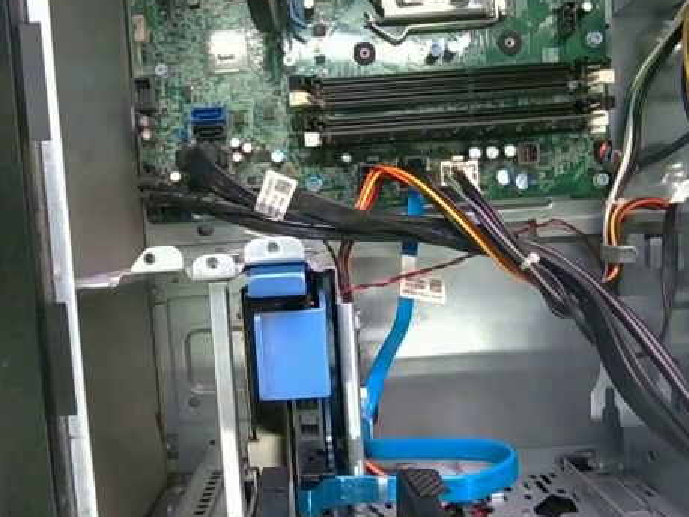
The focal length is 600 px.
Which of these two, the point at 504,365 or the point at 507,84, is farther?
the point at 504,365

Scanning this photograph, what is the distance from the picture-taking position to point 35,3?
15.8 centimetres

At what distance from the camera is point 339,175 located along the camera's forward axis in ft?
1.023

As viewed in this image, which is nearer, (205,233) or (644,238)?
(644,238)

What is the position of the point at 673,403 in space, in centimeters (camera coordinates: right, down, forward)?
(12.3, 5.5, 22.9)

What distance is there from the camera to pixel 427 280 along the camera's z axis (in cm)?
28.1

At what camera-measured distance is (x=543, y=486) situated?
12.52 inches

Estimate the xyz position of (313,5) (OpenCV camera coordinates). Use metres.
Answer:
(-0.016, -0.128, 0.302)

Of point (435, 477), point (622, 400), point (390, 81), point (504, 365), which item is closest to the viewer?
point (435, 477)

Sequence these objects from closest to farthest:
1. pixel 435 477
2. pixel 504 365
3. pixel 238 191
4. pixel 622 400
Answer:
pixel 435 477, pixel 238 191, pixel 622 400, pixel 504 365

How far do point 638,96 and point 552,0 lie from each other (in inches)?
2.63

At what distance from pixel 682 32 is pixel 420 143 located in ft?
0.462

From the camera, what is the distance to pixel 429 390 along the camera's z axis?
341mm

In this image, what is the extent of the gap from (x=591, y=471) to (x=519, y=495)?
5.2cm

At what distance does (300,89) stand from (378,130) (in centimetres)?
4.4

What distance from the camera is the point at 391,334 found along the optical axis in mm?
275

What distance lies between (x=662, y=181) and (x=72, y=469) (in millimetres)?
314

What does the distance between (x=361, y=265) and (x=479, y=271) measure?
0.066 meters

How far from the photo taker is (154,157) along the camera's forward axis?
30.7 centimetres

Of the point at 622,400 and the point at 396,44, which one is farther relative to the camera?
the point at 396,44

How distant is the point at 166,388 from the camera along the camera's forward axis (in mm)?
327

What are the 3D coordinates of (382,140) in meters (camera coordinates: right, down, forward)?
(0.019, -0.059, 0.302)

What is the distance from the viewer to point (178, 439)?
328 millimetres
